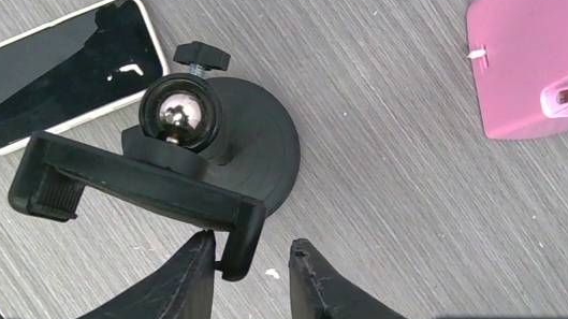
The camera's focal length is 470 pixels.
How far do I shift left or right to line up with the phone stand at pixel (x=204, y=169), in millimeters?
Answer: left by 15 mm
Camera distance of the phone stand at pixel (x=204, y=169), in millimeters?
Answer: 151 mm
